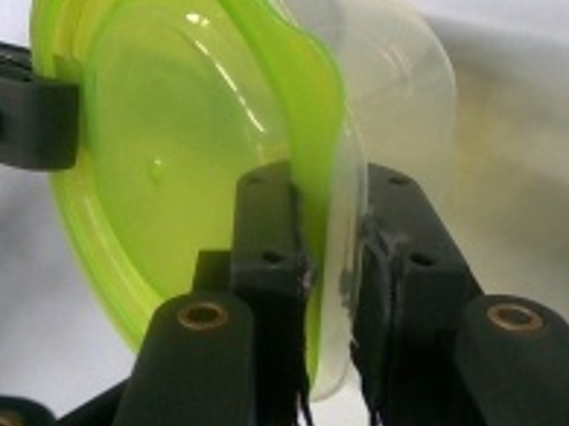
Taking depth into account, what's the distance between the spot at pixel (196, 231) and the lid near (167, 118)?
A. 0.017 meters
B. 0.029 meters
B
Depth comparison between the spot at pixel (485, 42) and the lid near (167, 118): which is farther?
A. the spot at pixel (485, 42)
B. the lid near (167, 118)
A
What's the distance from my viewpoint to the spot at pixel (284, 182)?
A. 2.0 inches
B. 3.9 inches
B
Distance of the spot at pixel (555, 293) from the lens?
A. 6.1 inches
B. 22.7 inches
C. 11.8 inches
A
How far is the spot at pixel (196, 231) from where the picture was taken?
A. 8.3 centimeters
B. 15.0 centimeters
B
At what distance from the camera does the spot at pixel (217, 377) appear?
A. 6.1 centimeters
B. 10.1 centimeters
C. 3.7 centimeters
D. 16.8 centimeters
A
